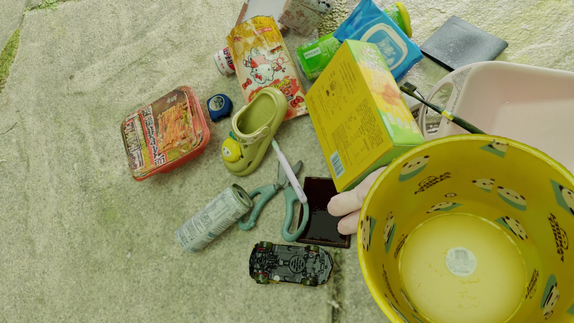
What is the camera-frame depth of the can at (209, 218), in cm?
76.0
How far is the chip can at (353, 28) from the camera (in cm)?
79.7
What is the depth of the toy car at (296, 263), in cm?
69.9
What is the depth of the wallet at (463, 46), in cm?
74.9
